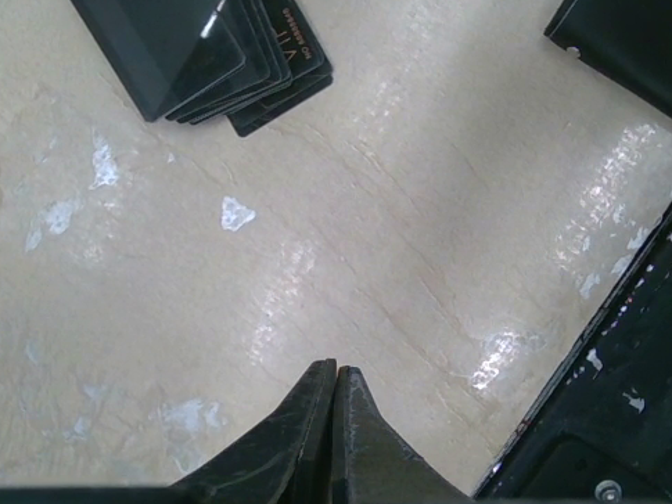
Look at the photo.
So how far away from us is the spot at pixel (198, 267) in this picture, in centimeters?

30.6

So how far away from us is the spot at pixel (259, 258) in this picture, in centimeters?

30.2

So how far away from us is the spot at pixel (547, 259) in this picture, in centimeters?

28.8

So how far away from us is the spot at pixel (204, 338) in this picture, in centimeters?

30.9

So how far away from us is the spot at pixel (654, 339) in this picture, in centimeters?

28.3

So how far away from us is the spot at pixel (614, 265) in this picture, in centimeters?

28.5

